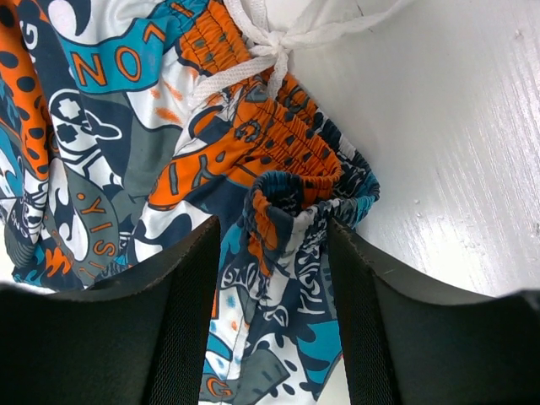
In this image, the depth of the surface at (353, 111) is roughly 16 cm.
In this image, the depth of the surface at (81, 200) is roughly 23 cm.
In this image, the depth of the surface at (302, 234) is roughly 13 cm.
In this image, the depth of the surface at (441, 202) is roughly 16 cm.
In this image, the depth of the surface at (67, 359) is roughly 4 cm.
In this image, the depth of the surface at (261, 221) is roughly 13 cm.
